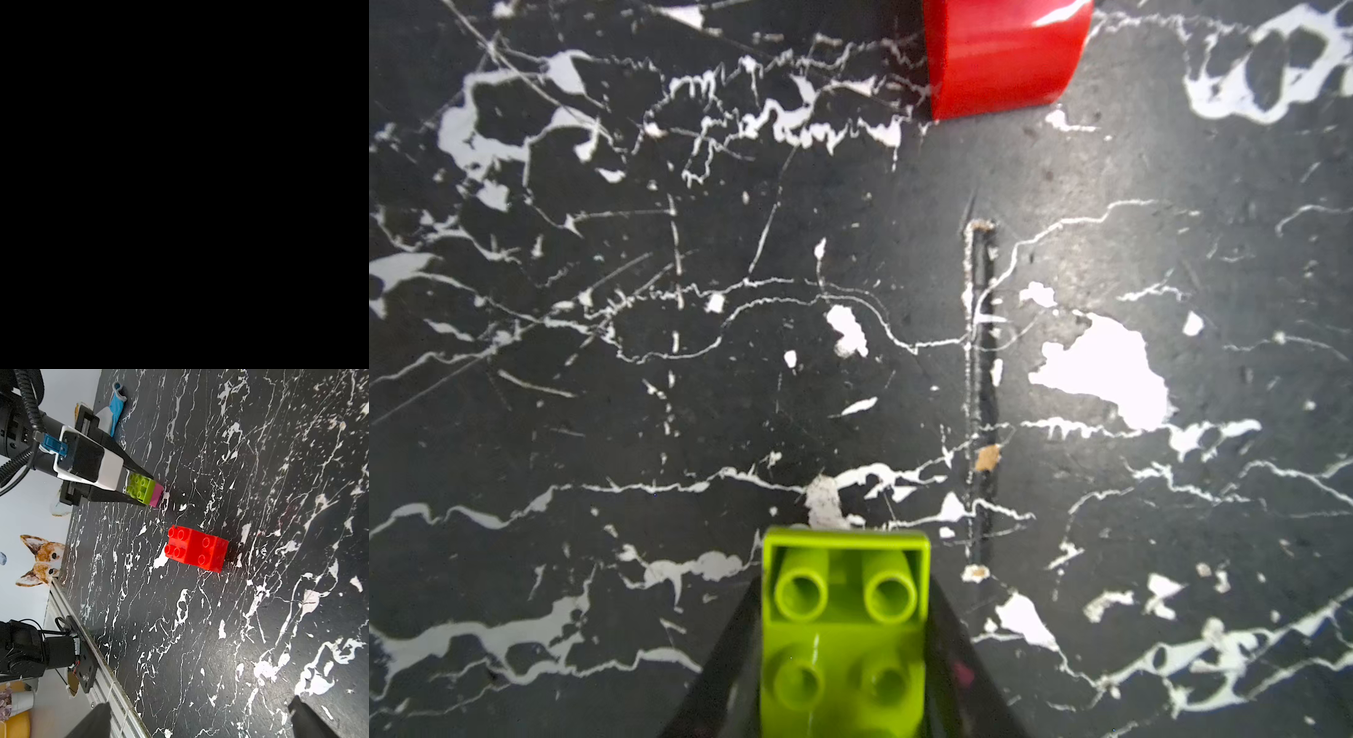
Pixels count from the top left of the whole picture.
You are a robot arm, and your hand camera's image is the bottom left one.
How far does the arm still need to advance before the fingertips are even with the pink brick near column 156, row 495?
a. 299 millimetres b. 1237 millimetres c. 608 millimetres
a
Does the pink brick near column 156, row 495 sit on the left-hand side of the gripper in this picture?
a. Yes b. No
a
